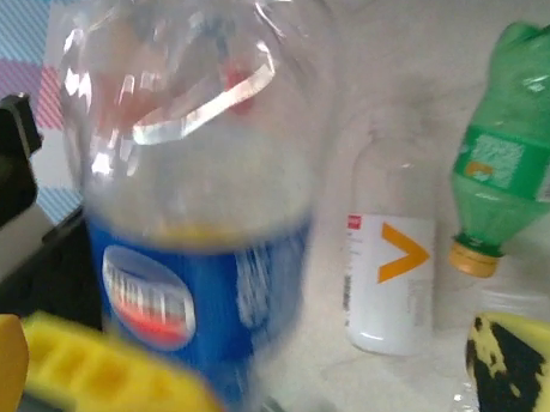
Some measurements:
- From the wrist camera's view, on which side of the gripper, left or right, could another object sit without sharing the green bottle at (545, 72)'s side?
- left
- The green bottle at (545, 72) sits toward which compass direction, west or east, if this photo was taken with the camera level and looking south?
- west
